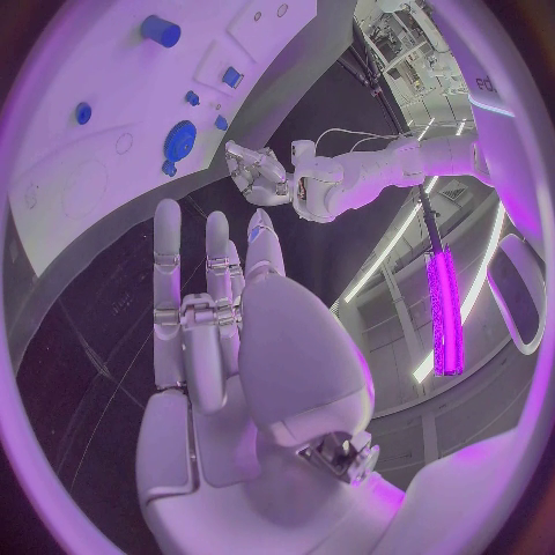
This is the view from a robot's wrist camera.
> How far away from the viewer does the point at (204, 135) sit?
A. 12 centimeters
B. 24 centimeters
B
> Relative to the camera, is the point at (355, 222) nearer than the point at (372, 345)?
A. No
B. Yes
B
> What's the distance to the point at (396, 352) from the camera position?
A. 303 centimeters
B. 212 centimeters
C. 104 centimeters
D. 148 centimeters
B
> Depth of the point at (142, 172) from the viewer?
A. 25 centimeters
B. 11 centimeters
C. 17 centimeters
C
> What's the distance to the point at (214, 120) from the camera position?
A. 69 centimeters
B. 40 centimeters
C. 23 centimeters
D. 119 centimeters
C
